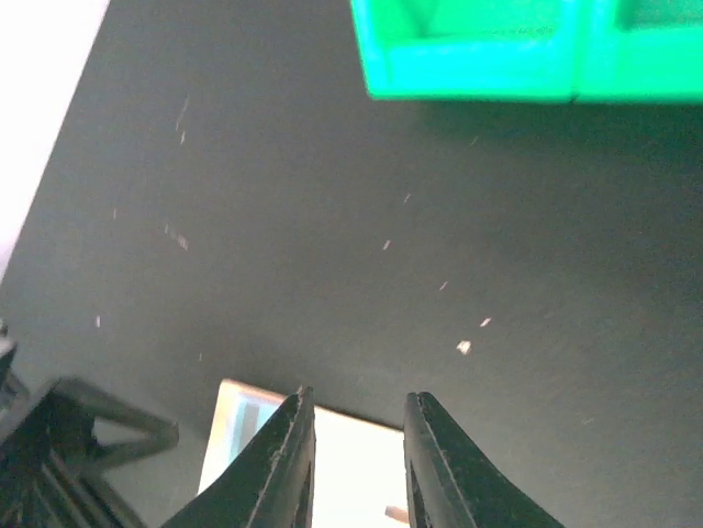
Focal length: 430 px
which of pixel <516, 314> and pixel <89, 290> does the camera see from farther away

pixel <89, 290>

pixel <437, 147> further than 0.2 metres from cam

yes

Give me the range from the camera to pixel <133, 241>. (in metres) Leave out the unit.

0.425

